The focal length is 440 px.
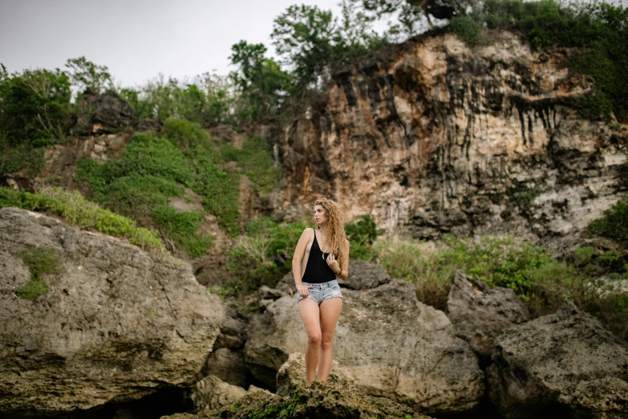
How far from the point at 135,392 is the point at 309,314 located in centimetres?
416

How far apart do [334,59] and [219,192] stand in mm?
8616

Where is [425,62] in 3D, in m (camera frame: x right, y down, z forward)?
(4.52, -5.96, 18.02)

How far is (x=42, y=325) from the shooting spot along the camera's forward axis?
635 centimetres

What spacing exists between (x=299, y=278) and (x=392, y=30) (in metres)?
18.2

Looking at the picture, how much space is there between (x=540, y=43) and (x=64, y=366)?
19.3m

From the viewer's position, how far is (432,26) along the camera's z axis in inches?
741

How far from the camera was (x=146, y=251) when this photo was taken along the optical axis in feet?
27.9

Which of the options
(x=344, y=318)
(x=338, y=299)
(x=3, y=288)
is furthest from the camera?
(x=344, y=318)

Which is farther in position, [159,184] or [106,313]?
[159,184]

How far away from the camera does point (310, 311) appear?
4621 millimetres

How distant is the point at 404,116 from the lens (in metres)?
18.4

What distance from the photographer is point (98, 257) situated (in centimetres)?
750

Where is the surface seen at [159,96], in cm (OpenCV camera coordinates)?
(-819, -596, 2352)

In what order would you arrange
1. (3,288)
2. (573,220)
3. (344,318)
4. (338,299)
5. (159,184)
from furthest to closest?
(159,184) > (573,220) > (344,318) > (3,288) > (338,299)

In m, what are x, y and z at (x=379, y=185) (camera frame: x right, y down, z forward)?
(2.75, -0.99, 18.56)

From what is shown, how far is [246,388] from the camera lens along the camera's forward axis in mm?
8258

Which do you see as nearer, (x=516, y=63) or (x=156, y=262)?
(x=156, y=262)

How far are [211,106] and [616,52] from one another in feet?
62.4

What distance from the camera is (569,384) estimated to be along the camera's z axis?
596cm

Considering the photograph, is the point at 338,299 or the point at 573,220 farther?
the point at 573,220

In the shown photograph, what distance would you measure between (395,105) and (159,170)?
33.1 feet

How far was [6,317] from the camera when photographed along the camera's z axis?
6129mm
